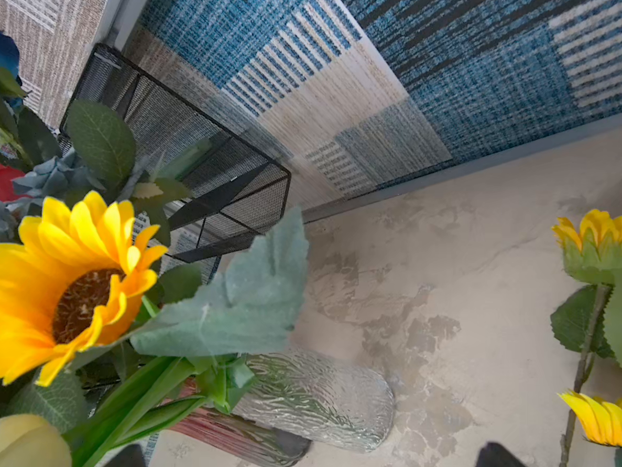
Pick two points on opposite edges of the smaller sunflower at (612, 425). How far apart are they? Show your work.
Actual span ≈ 2.6 cm
Opposite edges: (612, 445), (613, 403)
Span in pixels = √((613 - 612)² + (445 - 403)²) = 42 px
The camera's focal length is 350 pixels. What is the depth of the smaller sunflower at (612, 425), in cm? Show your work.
Depth = focal length · actual span / span in pixels = 350 · 2.6 / 42 = 21.7 cm
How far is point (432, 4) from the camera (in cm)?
32.9
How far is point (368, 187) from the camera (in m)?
0.584
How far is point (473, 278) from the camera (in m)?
0.379
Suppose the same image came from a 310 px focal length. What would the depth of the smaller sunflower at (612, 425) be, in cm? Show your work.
Depth = focal length · actual span / span in pixels = 310 · 2.6 / 42 = 19.2 cm
